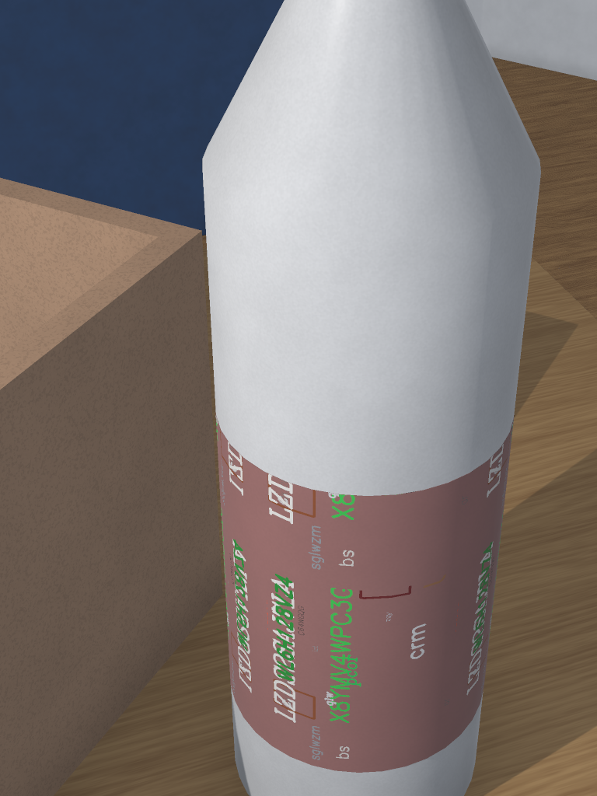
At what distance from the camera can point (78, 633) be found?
1.436 feet

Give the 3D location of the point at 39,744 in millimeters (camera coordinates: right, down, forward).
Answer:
(-88, 117, 435)

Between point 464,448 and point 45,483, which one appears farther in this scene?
point 45,483

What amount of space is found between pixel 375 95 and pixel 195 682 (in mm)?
275

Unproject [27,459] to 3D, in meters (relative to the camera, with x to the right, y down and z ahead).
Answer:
(-0.080, 0.018, 0.383)

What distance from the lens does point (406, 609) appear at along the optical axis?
37.2 cm

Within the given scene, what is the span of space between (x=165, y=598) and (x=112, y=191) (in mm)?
2142

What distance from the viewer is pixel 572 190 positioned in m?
2.837

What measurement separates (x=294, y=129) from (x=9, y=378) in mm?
118

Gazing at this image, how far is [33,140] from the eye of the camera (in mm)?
2436

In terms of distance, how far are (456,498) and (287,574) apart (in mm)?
54

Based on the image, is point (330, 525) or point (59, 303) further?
point (59, 303)

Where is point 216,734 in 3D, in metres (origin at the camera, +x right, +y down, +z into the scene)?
(-0.030, 0.124, 0.476)

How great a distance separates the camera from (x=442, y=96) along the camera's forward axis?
0.300 meters

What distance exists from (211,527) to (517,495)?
15.5 cm

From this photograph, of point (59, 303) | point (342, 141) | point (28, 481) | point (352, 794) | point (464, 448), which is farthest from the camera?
point (59, 303)

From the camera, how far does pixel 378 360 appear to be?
12.61 inches

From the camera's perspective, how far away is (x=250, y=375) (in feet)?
1.114

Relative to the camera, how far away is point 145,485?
45.1cm

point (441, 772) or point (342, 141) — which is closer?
point (342, 141)

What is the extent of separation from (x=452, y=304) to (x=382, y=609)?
0.332 feet

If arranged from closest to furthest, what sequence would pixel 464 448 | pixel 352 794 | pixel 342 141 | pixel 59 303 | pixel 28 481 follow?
pixel 342 141 → pixel 464 448 → pixel 28 481 → pixel 352 794 → pixel 59 303

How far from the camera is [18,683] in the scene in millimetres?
413
